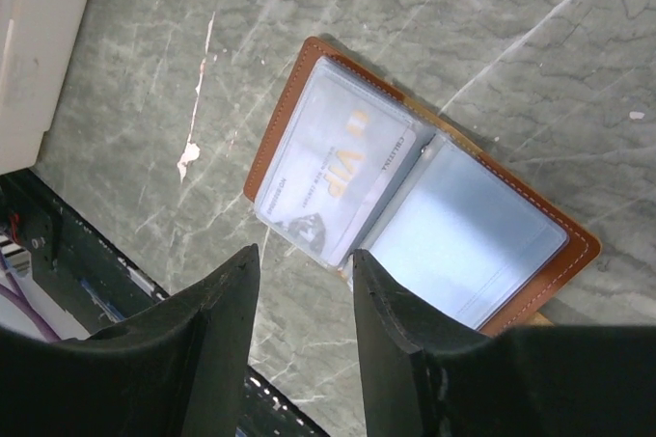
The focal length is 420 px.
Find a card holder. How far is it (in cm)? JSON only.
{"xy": [518, 239], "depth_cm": 16.4}
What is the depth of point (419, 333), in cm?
7.4
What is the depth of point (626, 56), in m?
0.15
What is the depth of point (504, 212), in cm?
16.7
